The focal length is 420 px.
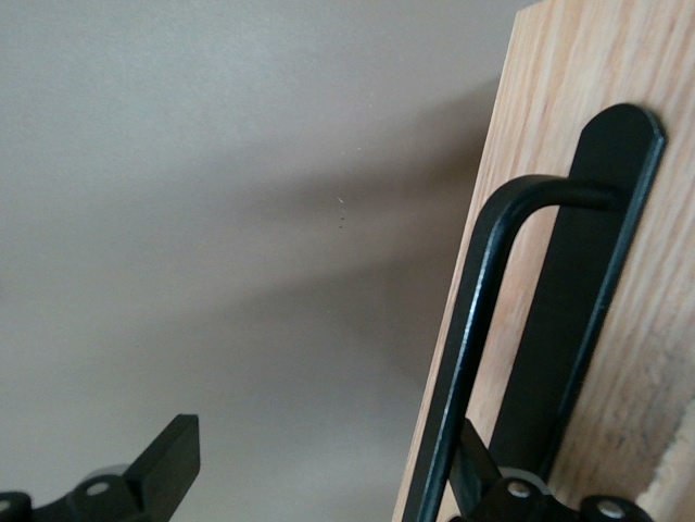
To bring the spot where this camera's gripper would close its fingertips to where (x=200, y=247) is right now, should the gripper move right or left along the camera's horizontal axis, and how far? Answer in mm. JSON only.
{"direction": "left", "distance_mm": 115}

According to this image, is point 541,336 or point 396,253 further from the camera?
point 396,253

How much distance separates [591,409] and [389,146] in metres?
0.270

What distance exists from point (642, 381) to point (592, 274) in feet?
0.104

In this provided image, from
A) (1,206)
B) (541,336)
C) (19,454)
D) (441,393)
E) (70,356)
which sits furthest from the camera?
(19,454)

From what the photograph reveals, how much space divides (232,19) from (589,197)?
28.9 centimetres

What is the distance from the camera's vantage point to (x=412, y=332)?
0.416 m

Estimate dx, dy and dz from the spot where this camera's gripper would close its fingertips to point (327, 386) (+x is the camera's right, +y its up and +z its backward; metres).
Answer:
(-0.011, -0.068, -0.261)

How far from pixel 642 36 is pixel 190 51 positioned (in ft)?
0.946

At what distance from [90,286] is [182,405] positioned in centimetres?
14.0

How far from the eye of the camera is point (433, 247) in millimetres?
389

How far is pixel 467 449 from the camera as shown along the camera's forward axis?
0.124 meters

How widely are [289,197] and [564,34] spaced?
0.787 ft

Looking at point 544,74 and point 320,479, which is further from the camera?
point 320,479

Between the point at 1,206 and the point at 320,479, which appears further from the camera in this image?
the point at 320,479

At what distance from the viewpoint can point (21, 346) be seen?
1.187 ft

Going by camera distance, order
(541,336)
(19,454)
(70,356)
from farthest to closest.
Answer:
(19,454), (70,356), (541,336)

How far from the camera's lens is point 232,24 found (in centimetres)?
30.4

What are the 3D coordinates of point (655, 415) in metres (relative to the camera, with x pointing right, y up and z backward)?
(0.078, -0.038, -0.107)

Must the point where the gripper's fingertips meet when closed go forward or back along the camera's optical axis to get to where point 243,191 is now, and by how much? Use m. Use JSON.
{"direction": "forward", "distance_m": 0.183}

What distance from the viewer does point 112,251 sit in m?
0.347

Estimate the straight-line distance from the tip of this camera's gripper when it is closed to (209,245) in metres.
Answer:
0.233

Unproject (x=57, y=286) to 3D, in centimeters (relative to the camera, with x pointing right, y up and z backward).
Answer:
(-24.5, -1.6, -34.9)

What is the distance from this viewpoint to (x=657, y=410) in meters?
0.107

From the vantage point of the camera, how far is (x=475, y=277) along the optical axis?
111 millimetres

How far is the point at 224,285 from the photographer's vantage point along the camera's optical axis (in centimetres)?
37.1

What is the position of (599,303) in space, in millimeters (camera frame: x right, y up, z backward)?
(73, -11, -123)
